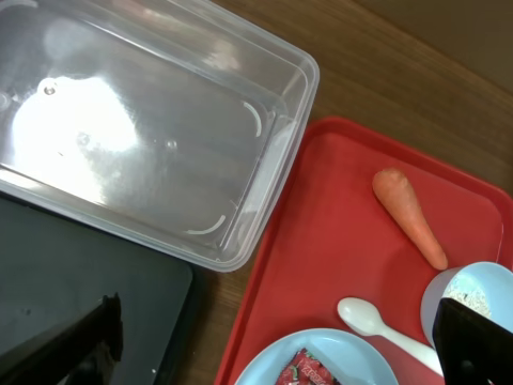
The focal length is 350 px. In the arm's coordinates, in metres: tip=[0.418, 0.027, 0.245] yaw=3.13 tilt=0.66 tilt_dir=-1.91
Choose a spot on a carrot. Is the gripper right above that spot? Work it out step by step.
Carrot: at (392, 187)
Where the gripper would land: (227, 276)
Error right in the picture ~ 0.174 m
Error up in the picture ~ 0.083 m
Picture right, in the arm's axes = (cos(yaw), sin(yaw)) = (cos(3.13), sin(3.13)) = (-1.000, 0.012)
Picture up, in the arm's axes = (-sin(yaw), cos(yaw)) = (-0.012, -1.000)
Move = error right * picture right + error up * picture up = 0.174 * (-1.000, 0.012) + 0.083 * (-0.012, -1.000) = (-0.175, -0.081) m
New position = tip + move = (0.418, 0.027) + (-0.175, -0.081) = (0.243, -0.054) m
Length of the move = sqrt((-0.175)**2 + (-0.081)**2) = 0.193 m
Lined up (within 0.02 m)? 0.193 >= 0.02, so no
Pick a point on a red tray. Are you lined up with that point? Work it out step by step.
Red tray: at (338, 252)
Where the gripper would land: (227, 276)
Error right in the picture ~ 0.127 m
Error up in the picture ~ 0.015 m
Picture right, in the arm's axes = (cos(yaw), sin(yaw)) = (cos(3.13), sin(3.13)) = (-1.000, 0.012)
Picture up, in the arm's axes = (-sin(yaw), cos(yaw)) = (-0.012, -1.000)
Move = error right * picture right + error up * picture up = 0.127 * (-1.000, 0.012) + 0.015 * (-0.012, -1.000) = (-0.127, -0.013) m
New position = tip + move = (0.418, 0.027) + (-0.127, -0.013) = (0.291, 0.014) m
Length of the move = sqrt((-0.127)**2 + (-0.013)**2) = 0.128 m
Lined up (within 0.02 m)? 0.128 >= 0.02, so no
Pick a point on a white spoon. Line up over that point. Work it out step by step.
White spoon: at (359, 313)
Where the gripper would land: (227, 276)
Error right in the picture ~ 0.145 m
Error up in the picture ~ -0.046 m
Picture right, in the arm's axes = (cos(yaw), sin(yaw)) = (cos(3.13), sin(3.13)) = (-1.000, 0.012)
Picture up, in the arm's axes = (-sin(yaw), cos(yaw)) = (-0.012, -1.000)
Move = error right * picture right + error up * picture up = 0.145 * (-1.000, 0.012) + (-0.046) * (-0.012, -1.000) = (-0.144, 0.048) m
New position = tip + move = (0.418, 0.027) + (-0.144, 0.048) = (0.274, 0.075) m
Length of the move = sqrt((-0.144)**2 + 0.048**2) = 0.152 m
Lined up before moving (within 0.02 m)? 0.152 >= 0.02, so no
